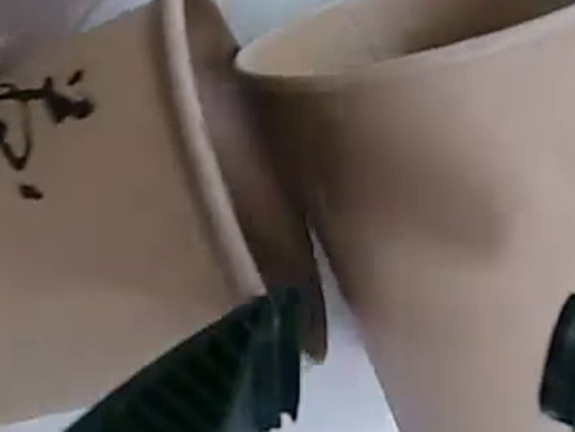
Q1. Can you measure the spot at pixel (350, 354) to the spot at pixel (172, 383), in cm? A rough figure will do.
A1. 10 cm.

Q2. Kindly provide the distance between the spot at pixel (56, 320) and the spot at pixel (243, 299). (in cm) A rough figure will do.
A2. 3 cm.

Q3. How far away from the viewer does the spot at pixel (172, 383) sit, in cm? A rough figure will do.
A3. 11 cm.

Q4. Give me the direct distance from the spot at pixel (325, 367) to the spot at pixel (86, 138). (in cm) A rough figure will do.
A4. 10 cm.

